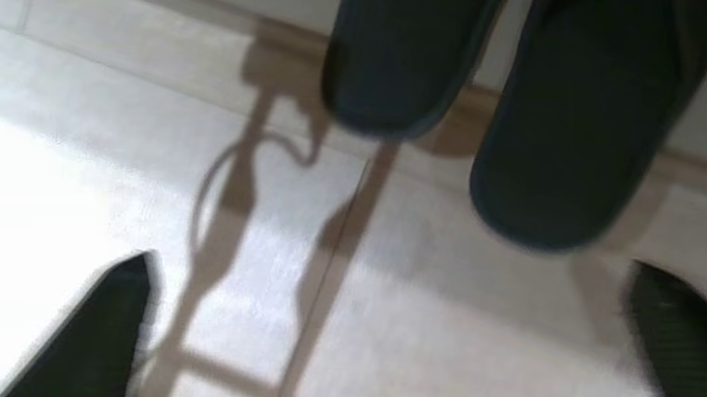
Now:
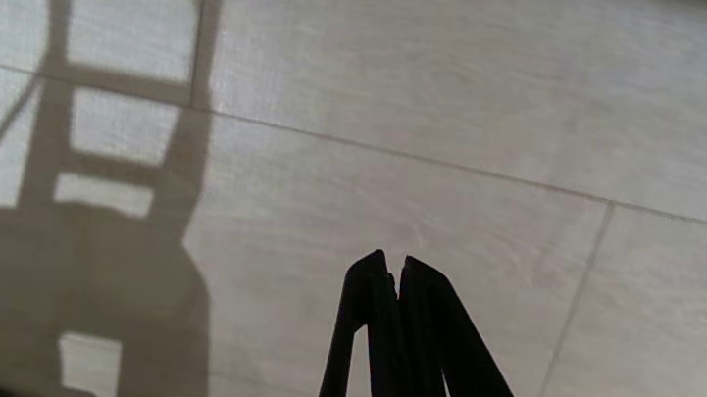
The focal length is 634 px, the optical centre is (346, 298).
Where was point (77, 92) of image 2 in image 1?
[183, 372]
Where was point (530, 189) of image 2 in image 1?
out of view
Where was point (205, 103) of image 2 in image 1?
out of view
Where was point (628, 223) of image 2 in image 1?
out of view
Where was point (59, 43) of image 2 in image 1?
[179, 332]
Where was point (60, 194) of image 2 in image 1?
out of view
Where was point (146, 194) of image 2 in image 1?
out of view
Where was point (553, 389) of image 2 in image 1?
out of view
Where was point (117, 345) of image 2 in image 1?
out of view
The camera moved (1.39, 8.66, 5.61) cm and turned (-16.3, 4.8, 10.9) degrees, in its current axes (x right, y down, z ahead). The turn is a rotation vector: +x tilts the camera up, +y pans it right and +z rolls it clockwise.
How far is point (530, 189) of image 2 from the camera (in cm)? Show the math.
In image 1: out of view, so can't triangulate
Estimated depth ≈ 42.1 cm
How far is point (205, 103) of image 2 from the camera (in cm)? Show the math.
In image 1: out of view, so can't triangulate
Estimated depth ≈ 42.1 cm
